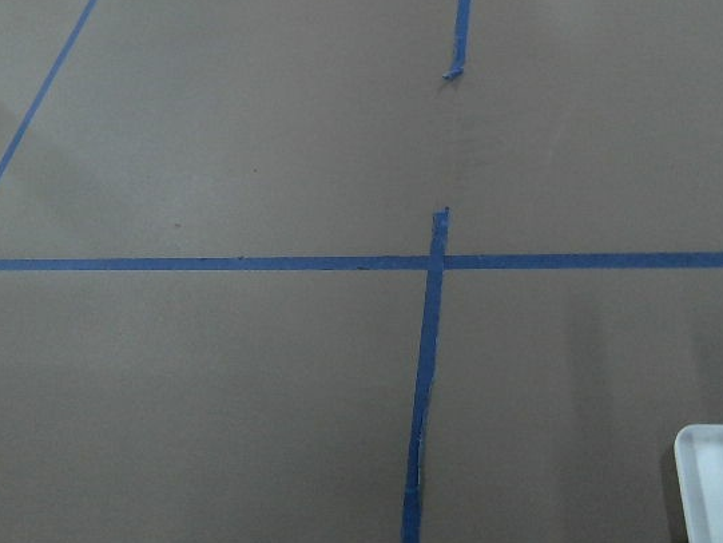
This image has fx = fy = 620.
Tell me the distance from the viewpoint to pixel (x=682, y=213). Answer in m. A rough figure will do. 0.36 m
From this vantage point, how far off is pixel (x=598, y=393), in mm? 324 mm
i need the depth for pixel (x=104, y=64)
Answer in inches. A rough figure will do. 23 in
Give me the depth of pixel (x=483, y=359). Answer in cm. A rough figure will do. 35 cm
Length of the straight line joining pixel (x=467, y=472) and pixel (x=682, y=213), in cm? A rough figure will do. 19 cm
